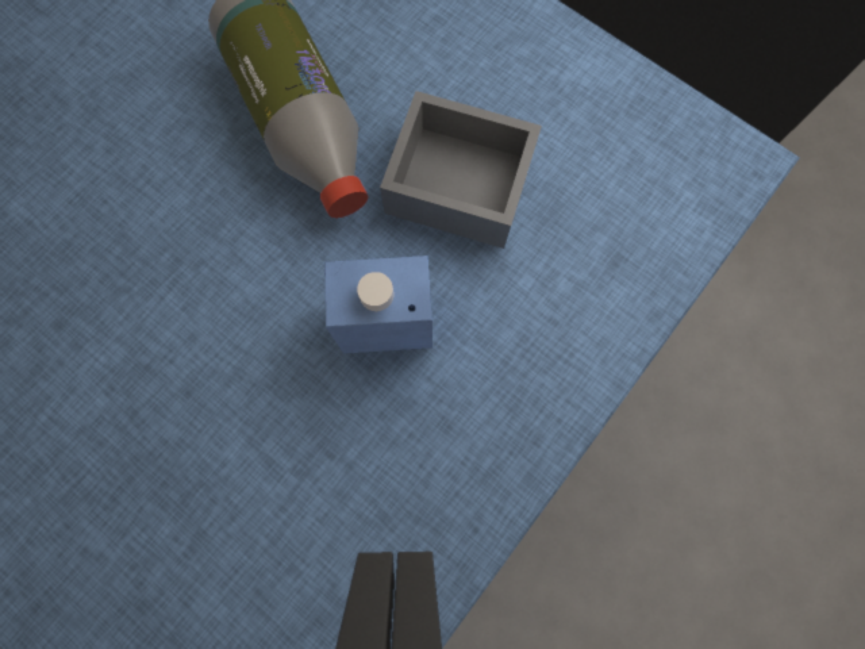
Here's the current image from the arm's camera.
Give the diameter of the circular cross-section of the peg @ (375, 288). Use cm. 2.0
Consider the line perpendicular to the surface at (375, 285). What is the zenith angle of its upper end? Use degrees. 0
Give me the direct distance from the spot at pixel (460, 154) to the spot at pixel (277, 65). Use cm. 14.0
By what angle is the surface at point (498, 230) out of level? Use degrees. 90
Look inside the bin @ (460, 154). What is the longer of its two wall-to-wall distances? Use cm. 7.8
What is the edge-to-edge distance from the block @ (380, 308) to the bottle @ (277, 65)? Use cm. 5.0
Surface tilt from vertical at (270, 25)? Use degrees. 77
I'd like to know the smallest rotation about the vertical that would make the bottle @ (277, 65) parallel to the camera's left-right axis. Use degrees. 63
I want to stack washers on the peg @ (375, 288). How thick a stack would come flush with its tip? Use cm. 1.2
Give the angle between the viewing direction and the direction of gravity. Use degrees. 14
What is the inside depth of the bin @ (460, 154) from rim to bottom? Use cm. 3.5
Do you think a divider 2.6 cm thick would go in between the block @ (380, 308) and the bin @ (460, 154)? yes
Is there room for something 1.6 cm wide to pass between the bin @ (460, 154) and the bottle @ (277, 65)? no
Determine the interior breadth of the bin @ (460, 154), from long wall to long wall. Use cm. 6.4
